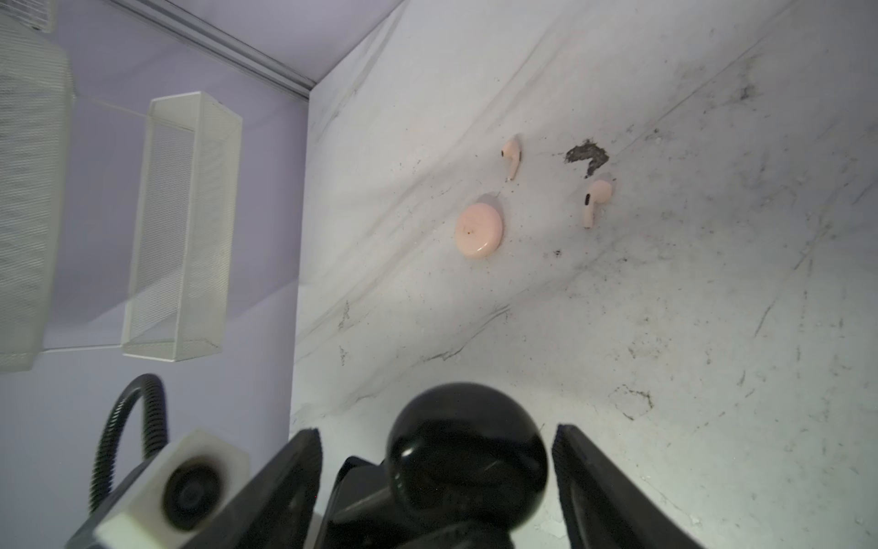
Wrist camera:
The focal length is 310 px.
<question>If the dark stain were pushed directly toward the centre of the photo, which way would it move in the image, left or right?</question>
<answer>left</answer>
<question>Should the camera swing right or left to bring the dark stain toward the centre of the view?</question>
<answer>right</answer>
